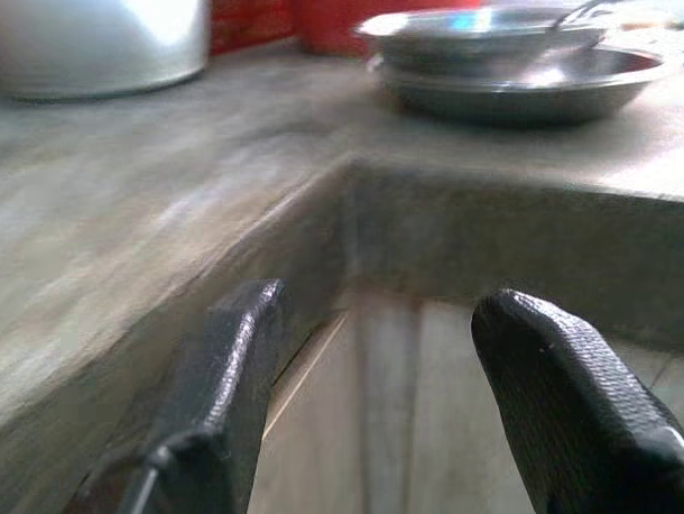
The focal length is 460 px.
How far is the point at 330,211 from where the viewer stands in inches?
8.89

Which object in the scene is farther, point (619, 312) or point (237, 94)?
point (237, 94)

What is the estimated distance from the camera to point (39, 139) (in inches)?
11.32

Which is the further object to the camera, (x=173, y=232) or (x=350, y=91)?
(x=350, y=91)

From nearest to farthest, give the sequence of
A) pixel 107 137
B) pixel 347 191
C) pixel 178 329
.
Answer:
pixel 178 329, pixel 347 191, pixel 107 137

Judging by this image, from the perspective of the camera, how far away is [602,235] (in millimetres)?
196

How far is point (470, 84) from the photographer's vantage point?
0.24 metres

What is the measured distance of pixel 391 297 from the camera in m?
0.27

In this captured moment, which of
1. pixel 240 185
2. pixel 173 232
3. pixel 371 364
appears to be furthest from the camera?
pixel 371 364

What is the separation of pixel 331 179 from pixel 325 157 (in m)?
0.02

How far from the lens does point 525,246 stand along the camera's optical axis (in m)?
0.21

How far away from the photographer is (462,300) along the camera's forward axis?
0.25 metres

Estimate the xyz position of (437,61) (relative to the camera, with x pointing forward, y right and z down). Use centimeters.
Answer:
(24.4, 5.2, -10.6)

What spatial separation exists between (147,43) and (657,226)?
382mm

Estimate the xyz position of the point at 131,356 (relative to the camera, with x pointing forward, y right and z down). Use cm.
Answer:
(12.5, -5.7, 2.7)

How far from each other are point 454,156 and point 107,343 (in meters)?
0.17

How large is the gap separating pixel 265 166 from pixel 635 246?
172mm

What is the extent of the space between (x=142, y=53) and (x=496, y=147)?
0.30m

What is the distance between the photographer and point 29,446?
0.338 ft

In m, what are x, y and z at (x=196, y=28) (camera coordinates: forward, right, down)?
(0.419, -0.132, -0.209)

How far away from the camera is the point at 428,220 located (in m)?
0.23

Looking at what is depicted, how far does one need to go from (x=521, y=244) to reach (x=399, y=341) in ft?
0.40

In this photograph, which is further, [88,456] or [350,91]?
[350,91]
